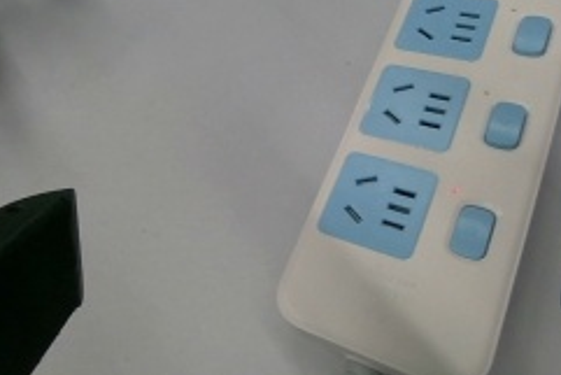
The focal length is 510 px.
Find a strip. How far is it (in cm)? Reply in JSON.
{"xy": [436, 168], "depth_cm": 17.8}
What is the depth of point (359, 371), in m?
0.161
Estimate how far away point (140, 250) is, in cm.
22.9
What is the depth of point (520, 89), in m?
0.184
